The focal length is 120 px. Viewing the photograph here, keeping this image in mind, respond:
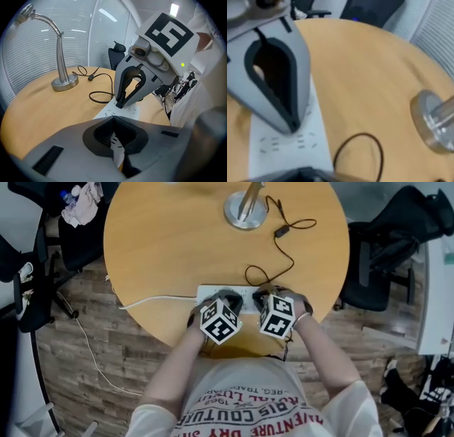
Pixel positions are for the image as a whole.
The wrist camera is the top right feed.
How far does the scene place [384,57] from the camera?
1.262 feet

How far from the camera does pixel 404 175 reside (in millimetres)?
157

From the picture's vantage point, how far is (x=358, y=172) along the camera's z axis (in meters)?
0.140

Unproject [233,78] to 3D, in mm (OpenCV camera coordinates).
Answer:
(-91, -15, 76)

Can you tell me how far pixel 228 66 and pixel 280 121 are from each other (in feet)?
0.238

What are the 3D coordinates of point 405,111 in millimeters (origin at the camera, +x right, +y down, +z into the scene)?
(139, 40, 248)

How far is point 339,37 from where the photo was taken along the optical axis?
395 millimetres

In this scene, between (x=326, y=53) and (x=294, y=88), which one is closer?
(x=294, y=88)

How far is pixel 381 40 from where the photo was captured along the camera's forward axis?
1.622 ft

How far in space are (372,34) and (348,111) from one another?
1.442ft

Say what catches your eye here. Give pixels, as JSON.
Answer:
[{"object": "strip", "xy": [286, 156]}]

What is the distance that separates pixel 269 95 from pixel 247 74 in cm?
2.9

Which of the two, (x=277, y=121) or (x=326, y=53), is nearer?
(x=277, y=121)

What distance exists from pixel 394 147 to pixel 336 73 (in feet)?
0.590

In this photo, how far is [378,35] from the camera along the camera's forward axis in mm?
528

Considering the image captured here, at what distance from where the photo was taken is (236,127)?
119mm

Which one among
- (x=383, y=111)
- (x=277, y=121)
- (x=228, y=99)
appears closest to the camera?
(x=277, y=121)

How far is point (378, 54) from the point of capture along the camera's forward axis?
0.386 meters
